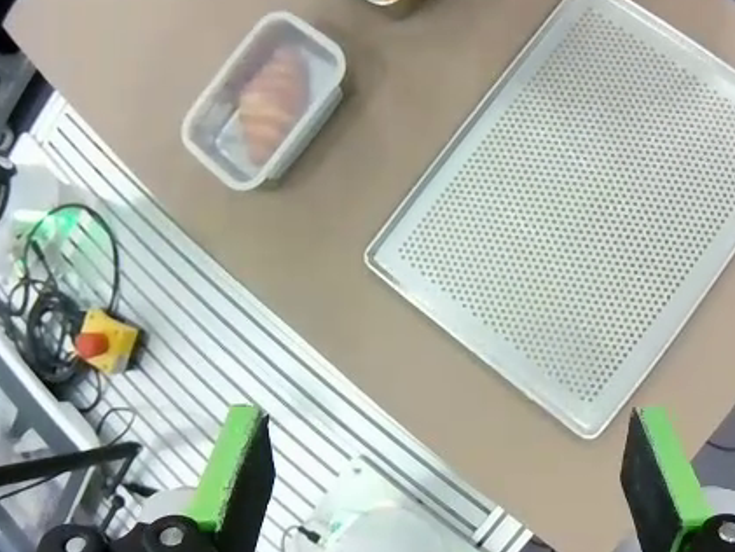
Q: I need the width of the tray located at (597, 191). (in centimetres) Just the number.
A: 31.1
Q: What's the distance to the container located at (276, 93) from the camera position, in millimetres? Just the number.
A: 704
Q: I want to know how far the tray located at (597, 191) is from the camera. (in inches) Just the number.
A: 25.3
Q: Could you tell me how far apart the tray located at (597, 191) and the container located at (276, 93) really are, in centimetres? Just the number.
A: 37.9
